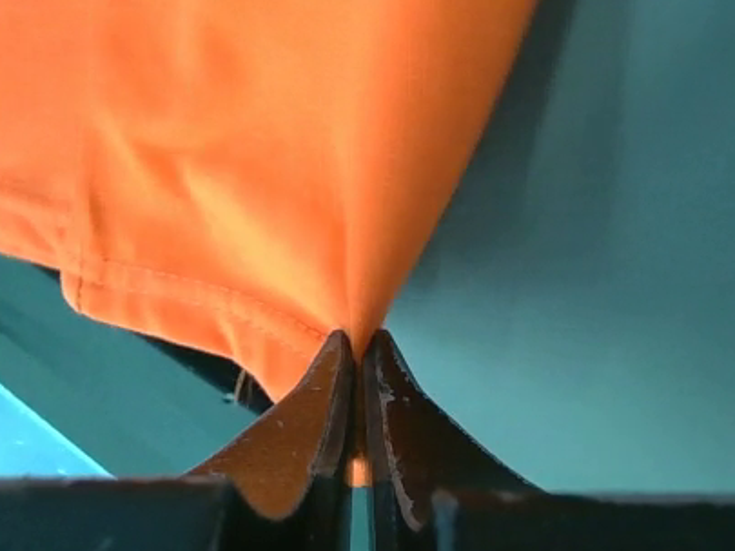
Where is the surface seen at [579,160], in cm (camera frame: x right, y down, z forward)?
(4.1, -2.2, 13.5)

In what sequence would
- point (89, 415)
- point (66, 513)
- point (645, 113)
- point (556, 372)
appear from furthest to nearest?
1. point (89, 415)
2. point (556, 372)
3. point (645, 113)
4. point (66, 513)

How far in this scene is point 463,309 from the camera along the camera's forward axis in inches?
6.79

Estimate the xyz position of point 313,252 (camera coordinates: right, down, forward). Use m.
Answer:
(-0.012, -0.005, 0.154)

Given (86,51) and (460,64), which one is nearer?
(460,64)

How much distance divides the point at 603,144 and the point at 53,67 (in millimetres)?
139

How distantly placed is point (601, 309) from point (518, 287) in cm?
1.9

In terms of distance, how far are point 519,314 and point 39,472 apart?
391 millimetres

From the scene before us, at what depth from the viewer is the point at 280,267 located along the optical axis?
0.526 ft

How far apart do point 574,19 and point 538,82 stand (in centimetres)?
1.4

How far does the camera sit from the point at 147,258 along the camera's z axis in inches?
7.35

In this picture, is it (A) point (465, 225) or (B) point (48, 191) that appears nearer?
(A) point (465, 225)

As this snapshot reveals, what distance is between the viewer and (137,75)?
0.552ft

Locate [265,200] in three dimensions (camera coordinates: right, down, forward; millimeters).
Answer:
(-22, -17, 158)

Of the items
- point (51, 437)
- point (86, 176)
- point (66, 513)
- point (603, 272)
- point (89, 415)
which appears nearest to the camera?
point (66, 513)

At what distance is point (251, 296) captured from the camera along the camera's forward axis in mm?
172

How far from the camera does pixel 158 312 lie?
0.19 m

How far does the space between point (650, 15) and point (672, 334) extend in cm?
6.3

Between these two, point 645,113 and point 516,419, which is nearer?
point 645,113

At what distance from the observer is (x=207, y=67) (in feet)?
0.51

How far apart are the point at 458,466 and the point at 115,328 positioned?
236 mm

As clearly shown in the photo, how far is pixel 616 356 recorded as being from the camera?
6.02 inches

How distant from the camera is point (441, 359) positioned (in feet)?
0.61
